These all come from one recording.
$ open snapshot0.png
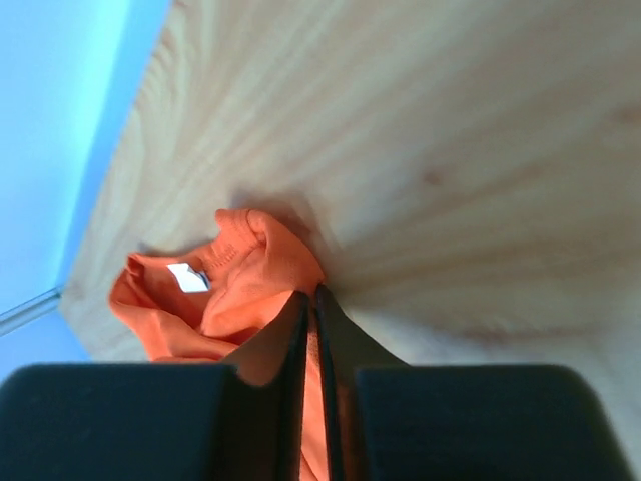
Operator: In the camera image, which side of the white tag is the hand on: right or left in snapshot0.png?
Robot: right
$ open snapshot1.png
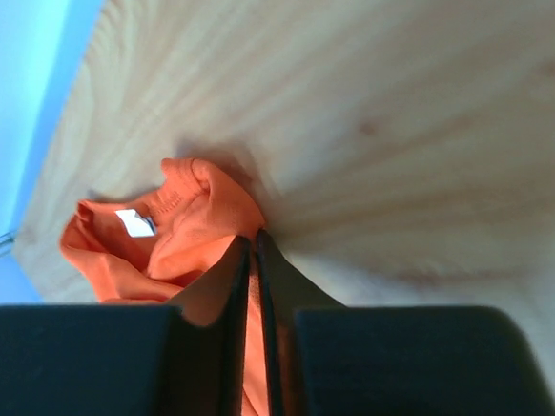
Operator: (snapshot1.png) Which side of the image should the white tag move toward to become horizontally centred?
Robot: right
